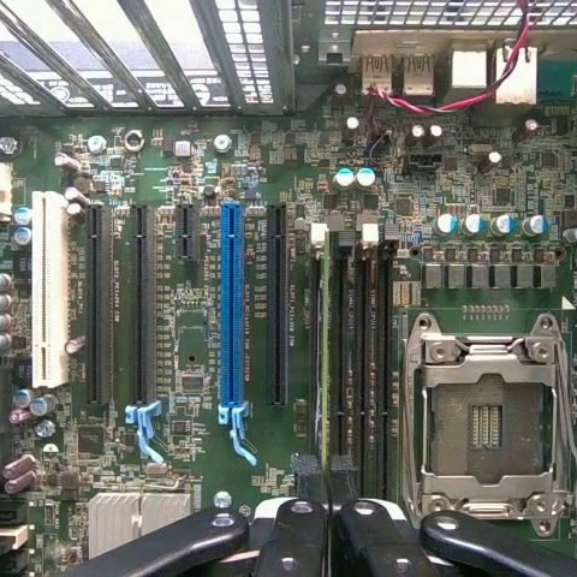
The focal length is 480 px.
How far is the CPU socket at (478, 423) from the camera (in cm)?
22.3
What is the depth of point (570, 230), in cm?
21.7
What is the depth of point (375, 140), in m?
0.204
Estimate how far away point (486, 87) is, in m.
0.192
